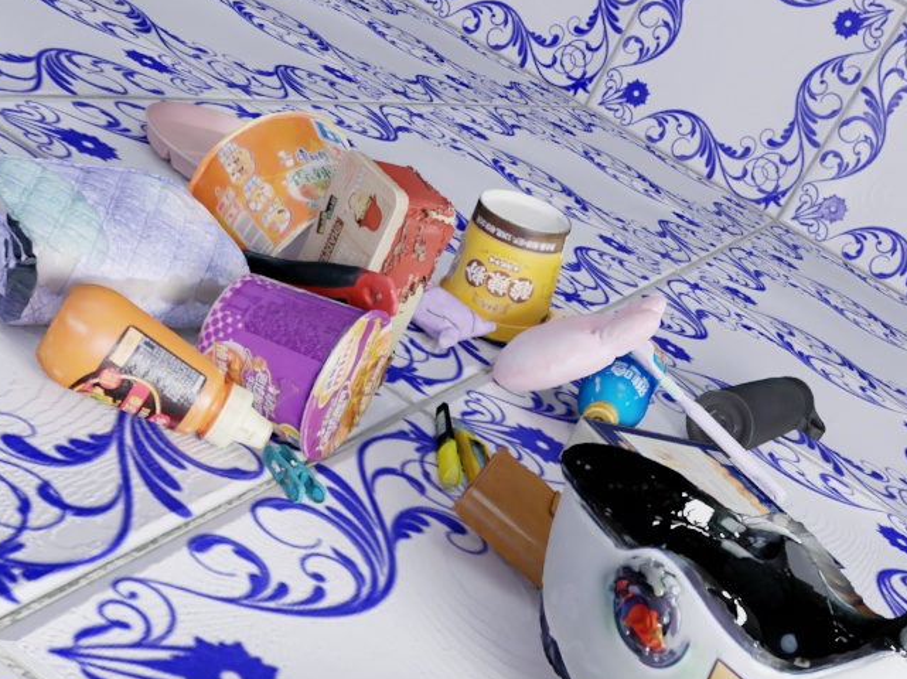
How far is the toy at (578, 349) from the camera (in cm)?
114.9
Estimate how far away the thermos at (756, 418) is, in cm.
134.0
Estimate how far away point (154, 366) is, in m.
0.770
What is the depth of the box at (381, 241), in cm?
95.8
